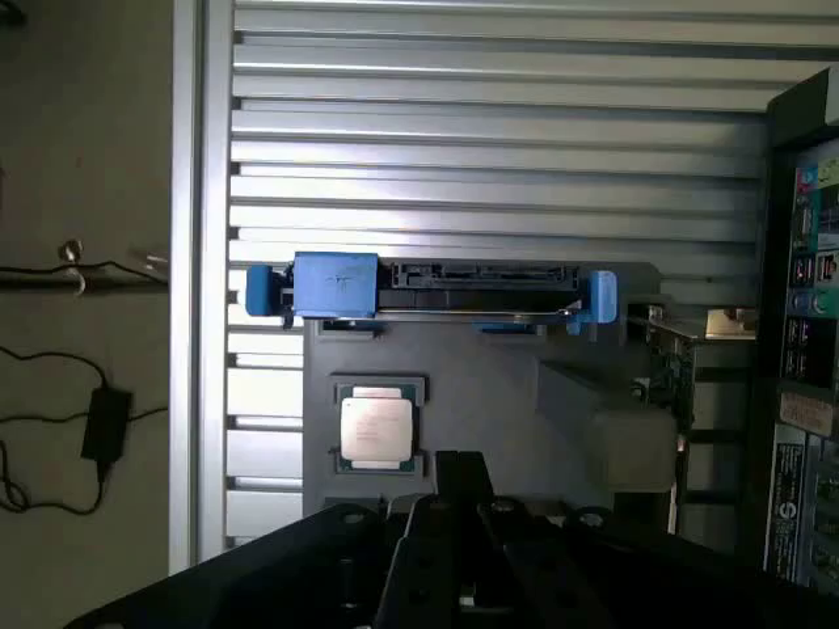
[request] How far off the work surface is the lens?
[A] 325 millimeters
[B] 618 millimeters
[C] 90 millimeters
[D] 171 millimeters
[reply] [A] 325 millimeters
